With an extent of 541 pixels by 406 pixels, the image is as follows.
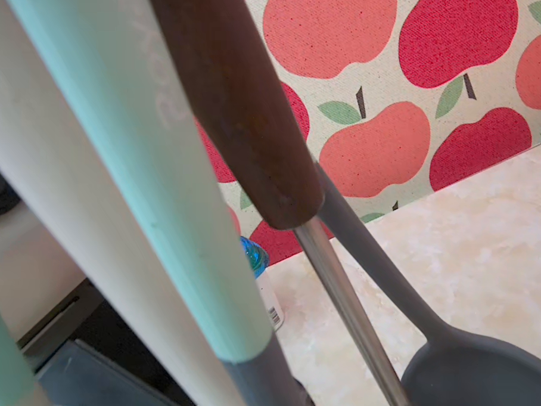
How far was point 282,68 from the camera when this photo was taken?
562mm

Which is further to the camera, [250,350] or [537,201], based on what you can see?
[537,201]

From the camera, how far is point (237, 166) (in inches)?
3.34

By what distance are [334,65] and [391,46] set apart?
85 mm

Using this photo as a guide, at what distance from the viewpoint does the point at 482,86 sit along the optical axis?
0.586m

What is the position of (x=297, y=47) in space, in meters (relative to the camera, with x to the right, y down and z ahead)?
(0.041, -0.199, 0.551)

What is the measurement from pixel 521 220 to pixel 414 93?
23.6 cm

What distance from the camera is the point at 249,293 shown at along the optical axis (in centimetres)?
7.7

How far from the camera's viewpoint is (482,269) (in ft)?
1.425

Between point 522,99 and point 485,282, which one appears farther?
point 522,99

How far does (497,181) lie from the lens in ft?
1.766

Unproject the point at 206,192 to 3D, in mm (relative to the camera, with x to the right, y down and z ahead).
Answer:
(-10, -2, 69)

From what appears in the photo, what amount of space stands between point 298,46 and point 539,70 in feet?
1.265

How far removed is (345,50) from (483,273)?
333mm

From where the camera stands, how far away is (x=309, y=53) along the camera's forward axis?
1.820ft

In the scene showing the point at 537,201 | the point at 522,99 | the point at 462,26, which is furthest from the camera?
the point at 522,99

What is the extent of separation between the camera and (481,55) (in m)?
0.565
